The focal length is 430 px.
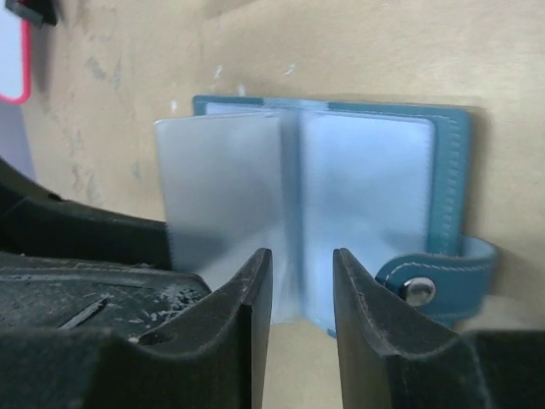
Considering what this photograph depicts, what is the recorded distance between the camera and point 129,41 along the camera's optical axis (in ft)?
0.980

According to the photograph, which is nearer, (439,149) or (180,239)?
(439,149)

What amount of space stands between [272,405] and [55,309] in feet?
0.525

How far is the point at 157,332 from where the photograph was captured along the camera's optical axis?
78 millimetres

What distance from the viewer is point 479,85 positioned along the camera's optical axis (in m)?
0.125

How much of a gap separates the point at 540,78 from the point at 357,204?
74 mm

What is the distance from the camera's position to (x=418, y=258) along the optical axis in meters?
0.112

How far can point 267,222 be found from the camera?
186 millimetres

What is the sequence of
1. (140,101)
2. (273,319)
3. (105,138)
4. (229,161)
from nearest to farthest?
(229,161) < (273,319) < (140,101) < (105,138)

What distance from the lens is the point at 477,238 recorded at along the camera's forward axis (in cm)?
13.3

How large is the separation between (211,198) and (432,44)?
0.326 feet

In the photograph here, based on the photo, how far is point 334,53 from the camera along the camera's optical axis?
0.543 feet

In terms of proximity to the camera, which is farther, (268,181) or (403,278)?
(268,181)

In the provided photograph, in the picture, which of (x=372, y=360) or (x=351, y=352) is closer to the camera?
(x=372, y=360)

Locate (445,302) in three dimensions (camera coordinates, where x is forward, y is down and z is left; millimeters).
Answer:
(116, 28, -49)

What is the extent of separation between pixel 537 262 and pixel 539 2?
0.073 m

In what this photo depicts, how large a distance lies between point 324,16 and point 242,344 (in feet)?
0.440

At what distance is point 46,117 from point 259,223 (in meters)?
0.406

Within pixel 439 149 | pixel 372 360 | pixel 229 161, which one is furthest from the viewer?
pixel 229 161

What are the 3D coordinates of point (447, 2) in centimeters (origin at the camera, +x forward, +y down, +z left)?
(12.8, -6.2, -5.4)

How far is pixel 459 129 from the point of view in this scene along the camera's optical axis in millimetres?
126

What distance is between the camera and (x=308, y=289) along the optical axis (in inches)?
7.68

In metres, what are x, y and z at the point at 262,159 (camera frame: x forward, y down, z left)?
(0.179, -0.018, 0.004)
